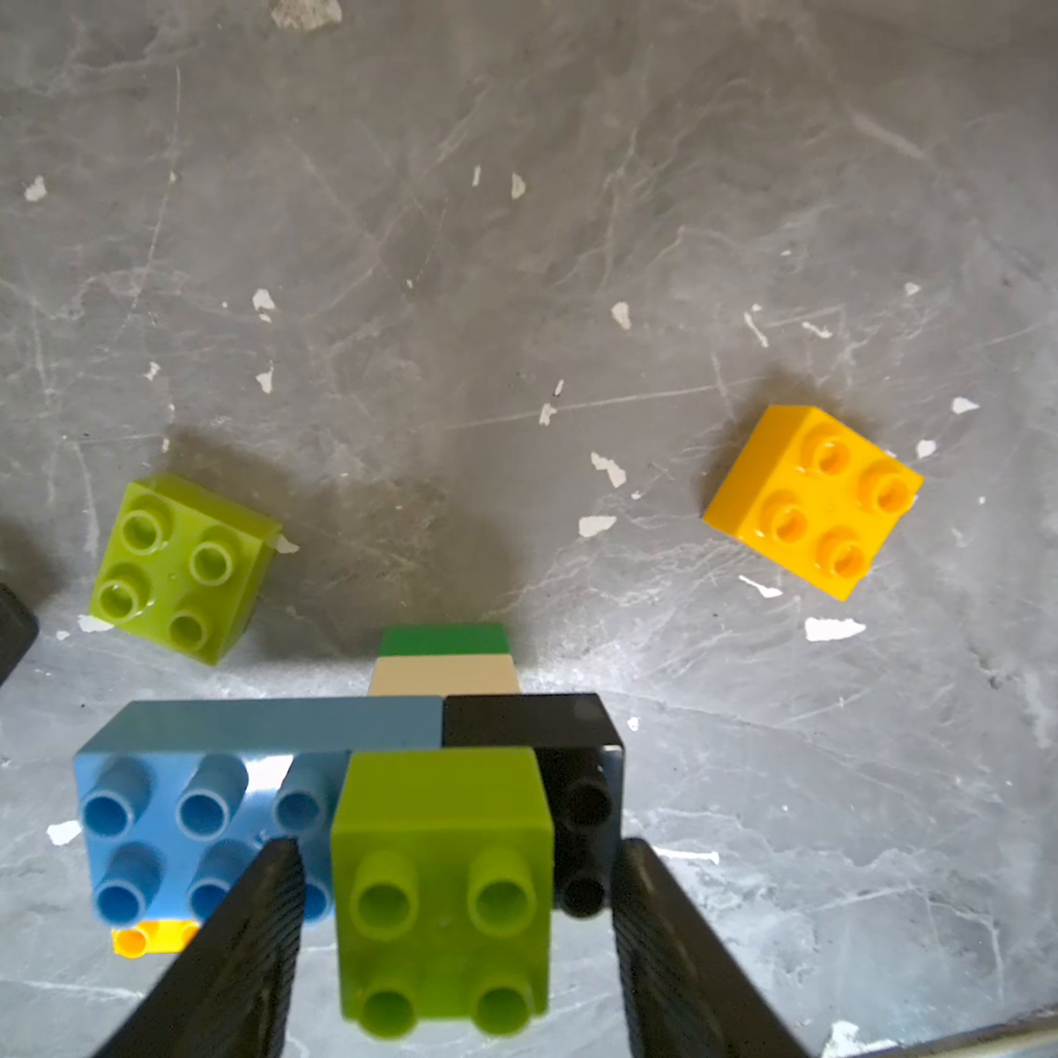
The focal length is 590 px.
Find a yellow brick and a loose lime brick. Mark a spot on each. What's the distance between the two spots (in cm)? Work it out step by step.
Yellow brick: at (813, 500), depth: about 13.6 cm
Loose lime brick: at (182, 566), depth: about 13.6 cm
Offset in the image plane: about 14.5 cm
Depth offset = 13.6 - 13.6 = 0.0 cm
Straight-line distance = sqrt(offset in the image plane^2 + depth offset^2) = sqrt(14.5^2 + 0.0^2) = 14.5 cm
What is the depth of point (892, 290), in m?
0.149
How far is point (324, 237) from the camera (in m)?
0.143
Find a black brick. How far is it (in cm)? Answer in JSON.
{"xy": [535, 720], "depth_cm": 10.9}
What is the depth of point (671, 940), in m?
0.070
